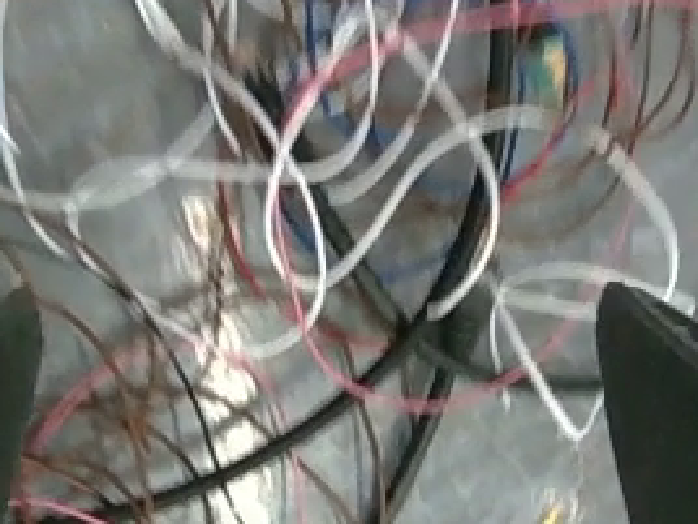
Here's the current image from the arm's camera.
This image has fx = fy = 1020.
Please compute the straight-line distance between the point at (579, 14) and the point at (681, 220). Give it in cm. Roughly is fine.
8 cm
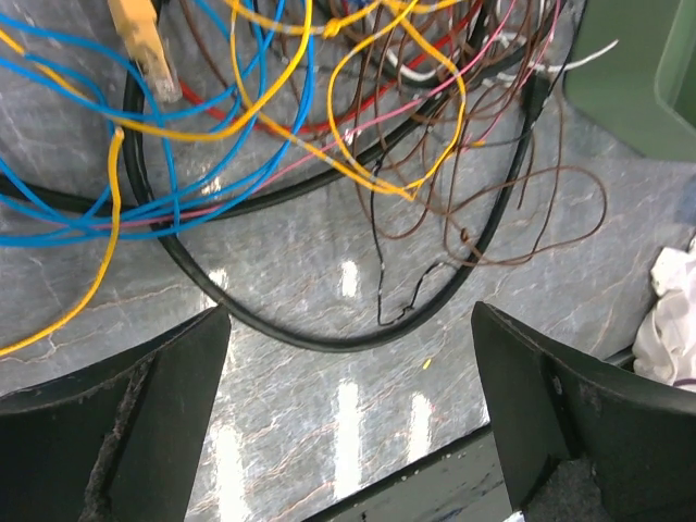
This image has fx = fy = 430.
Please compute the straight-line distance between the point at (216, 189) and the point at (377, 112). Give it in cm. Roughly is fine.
8 cm
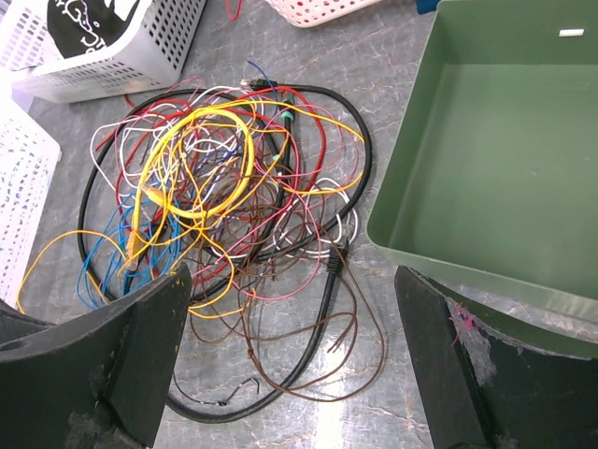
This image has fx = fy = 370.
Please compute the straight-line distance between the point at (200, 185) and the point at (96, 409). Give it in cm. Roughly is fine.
34 cm
